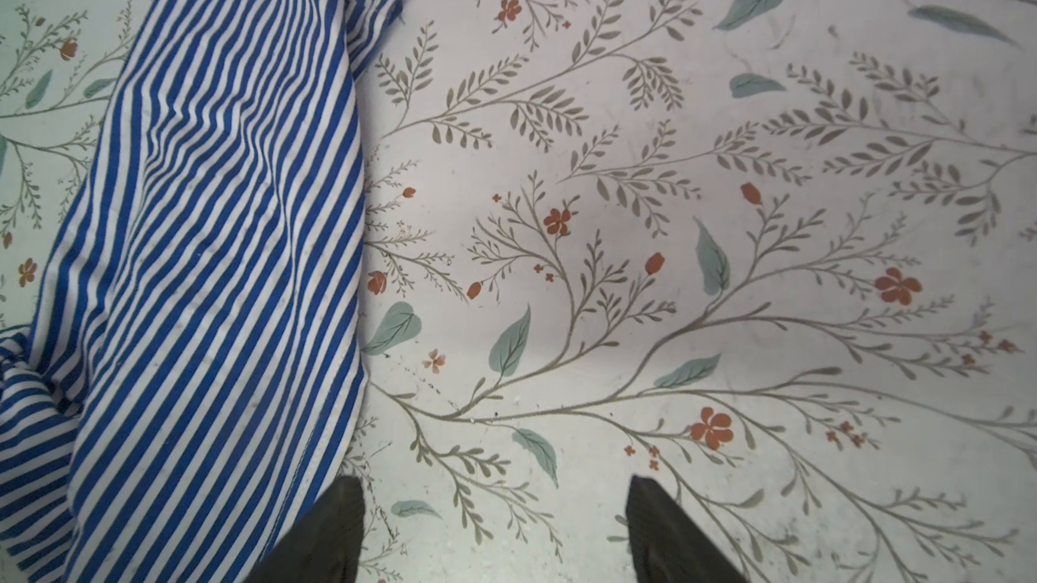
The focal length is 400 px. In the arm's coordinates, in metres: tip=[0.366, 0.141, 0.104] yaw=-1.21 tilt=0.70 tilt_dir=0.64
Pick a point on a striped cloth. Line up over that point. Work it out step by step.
Striped cloth: at (160, 415)
Spot straight below the gripper: (538, 432)
Offset right in the image ≈ -0.193 m
Offset up in the image ≈ 0.005 m
Image right, in the arm's axes = (cos(yaw), sin(yaw)) = (cos(-1.21), sin(-1.21)) = (0.353, -0.936)
Image up, in the arm's axes = (-sin(yaw), cos(yaw)) = (0.936, 0.353)
Move = offset right · image right + offset up · image up = -0.193 · (0.353, -0.936) + 0.005 · (0.936, 0.353) = (-0.063, 0.182) m
Target = tip + move = (0.366, 0.141) + (-0.063, 0.182) = (0.303, 0.323) m
Distance to move = √((-0.063)² + 0.182²) = 0.193 m
Lined up to begin with (within 0.02 m)? 0.193 ≥ 0.02, so no
